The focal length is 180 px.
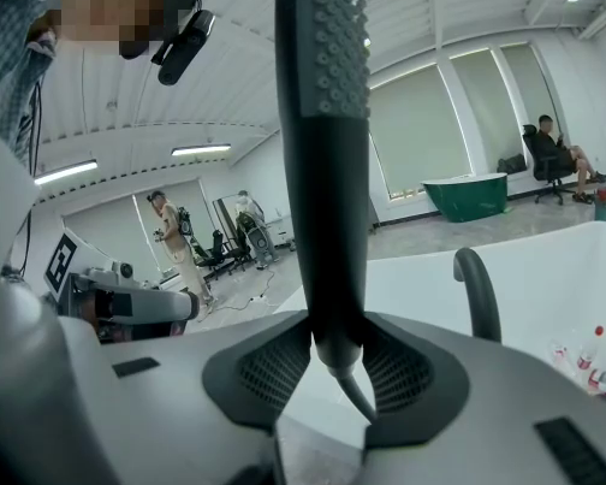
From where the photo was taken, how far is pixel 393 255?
211.1cm

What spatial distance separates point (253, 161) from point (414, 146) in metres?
4.052

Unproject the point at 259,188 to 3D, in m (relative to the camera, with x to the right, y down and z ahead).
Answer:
(-1.263, -1.496, 4.982)

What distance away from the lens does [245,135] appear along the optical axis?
3.524 meters

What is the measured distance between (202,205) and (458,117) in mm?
6029

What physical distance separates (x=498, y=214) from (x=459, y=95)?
81.46 inches

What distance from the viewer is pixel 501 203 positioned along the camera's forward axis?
5.133 ft

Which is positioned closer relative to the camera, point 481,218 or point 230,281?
point 481,218

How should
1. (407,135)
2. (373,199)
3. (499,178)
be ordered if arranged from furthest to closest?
(373,199)
(407,135)
(499,178)

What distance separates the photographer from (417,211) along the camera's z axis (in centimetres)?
290.2

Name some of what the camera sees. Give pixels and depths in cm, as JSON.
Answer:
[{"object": "green tub", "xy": [468, 194], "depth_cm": 178.4}]

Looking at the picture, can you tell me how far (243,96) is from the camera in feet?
8.014

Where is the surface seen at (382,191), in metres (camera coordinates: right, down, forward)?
(1.550, -0.978, 3.212)

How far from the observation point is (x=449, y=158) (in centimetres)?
230.1

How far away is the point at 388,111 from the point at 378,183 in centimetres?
141.6

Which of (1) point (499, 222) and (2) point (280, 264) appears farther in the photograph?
(2) point (280, 264)

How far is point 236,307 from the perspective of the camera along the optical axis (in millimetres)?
2451

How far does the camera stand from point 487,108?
149.2 centimetres
